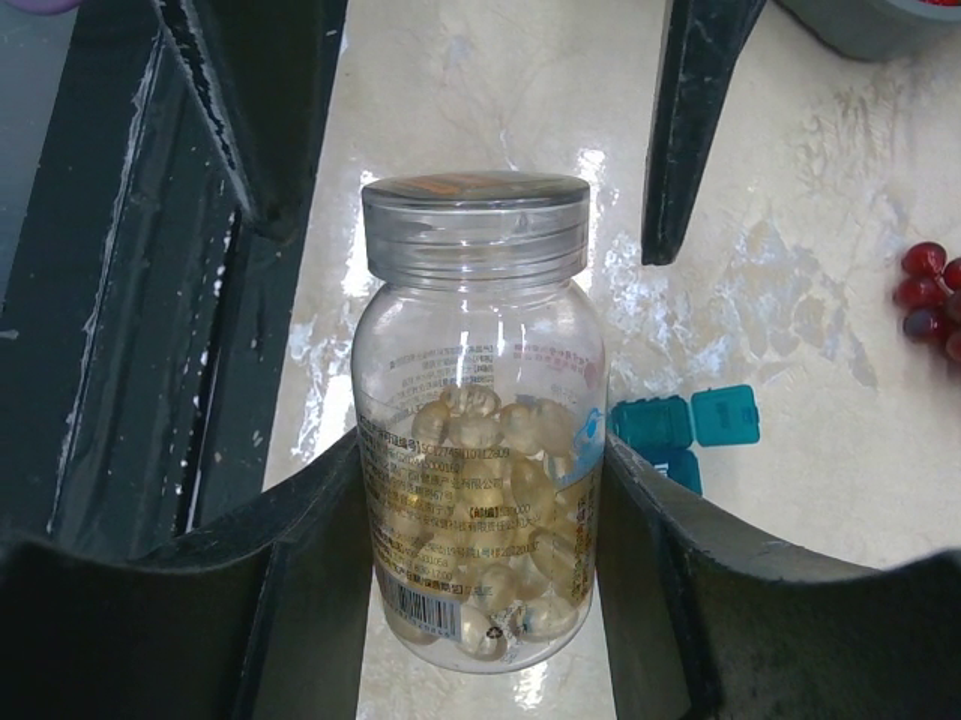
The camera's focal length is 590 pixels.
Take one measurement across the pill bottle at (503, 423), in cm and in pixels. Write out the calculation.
Actual span ≈ 4.8 cm
Edges: (358, 423), (604, 423)
Span in the image = 604 − 358 = 246 px
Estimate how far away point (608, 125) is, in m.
0.354
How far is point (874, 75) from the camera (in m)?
0.367
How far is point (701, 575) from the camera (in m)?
0.069
